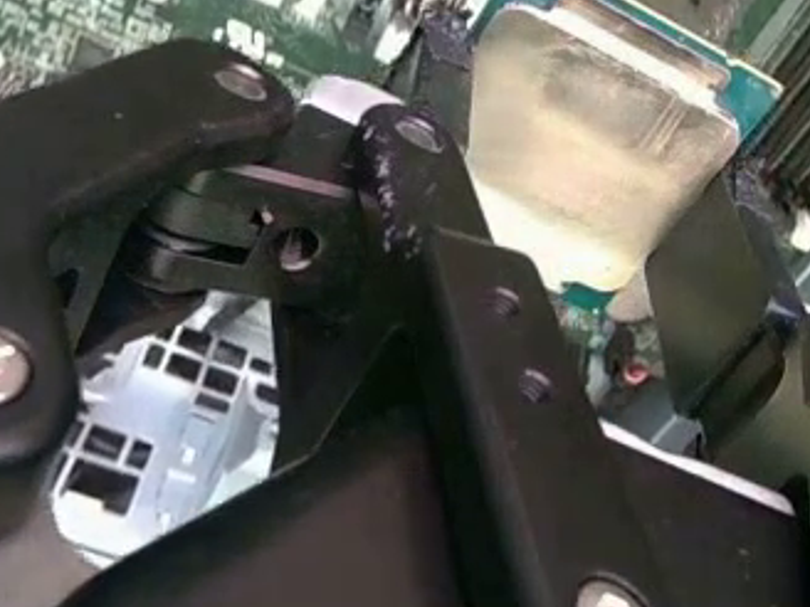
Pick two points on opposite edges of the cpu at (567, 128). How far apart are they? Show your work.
Physical size ≈ 4.0 cm
Opposite edges: (472, 75), (692, 199)
Apparent size = √((692 - 472)² + (199 - 75)²) = 253 px
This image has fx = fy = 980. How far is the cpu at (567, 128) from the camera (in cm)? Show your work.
Distance from the camera = focal length · physical size / apparent size = 980 · 4.0 / 253 = 15.5 cm
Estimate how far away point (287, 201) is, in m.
0.102
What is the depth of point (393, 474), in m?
0.073
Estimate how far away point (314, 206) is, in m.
0.104
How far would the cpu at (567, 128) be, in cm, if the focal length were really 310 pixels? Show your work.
Distance from the camera = focal length · physical size / apparent size = 310 · 4.0 / 253 = 4.9 cm
